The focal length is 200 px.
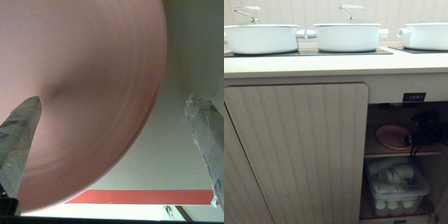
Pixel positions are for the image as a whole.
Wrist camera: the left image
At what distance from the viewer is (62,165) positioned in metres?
0.129

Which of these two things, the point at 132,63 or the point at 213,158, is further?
the point at 132,63

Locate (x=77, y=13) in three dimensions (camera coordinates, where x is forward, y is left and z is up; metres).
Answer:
(0.142, 0.025, 0.070)

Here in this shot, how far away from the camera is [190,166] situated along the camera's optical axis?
140 mm

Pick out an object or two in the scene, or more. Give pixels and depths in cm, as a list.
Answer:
- bare shelf (179, 156): 14.0 cm
- dish (24, 46): 14.2 cm

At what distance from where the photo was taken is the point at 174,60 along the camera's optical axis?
0.145m

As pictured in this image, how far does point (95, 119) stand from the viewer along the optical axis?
13.7 cm

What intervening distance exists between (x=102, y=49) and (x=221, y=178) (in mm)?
104

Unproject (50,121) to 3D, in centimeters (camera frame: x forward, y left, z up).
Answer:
(13.9, 4.4, -0.7)

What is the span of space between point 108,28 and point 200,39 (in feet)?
0.217

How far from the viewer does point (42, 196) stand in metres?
0.115

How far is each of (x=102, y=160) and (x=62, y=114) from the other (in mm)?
45

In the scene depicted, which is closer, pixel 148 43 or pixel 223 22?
pixel 148 43

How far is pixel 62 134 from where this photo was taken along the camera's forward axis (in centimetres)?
13.7

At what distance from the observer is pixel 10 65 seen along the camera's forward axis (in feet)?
0.461

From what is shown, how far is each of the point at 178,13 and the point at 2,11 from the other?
128 mm

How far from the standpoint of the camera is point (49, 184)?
12.1 centimetres
